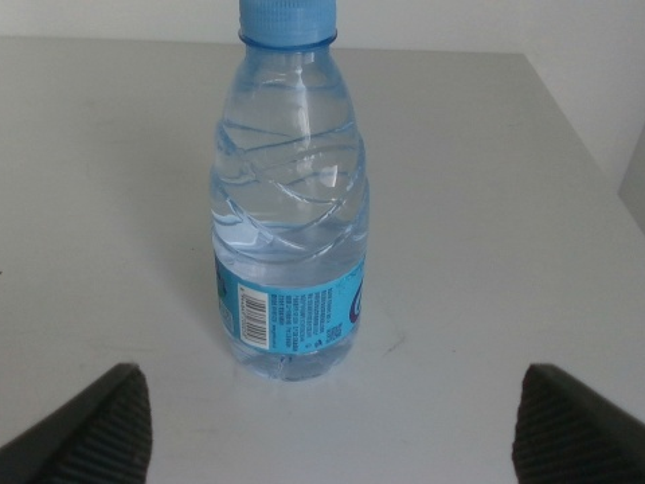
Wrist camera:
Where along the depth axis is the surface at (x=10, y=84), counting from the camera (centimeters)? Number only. 50.5
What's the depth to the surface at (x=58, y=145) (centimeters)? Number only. 43.3
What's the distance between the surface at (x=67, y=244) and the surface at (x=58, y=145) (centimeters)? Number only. 11.6
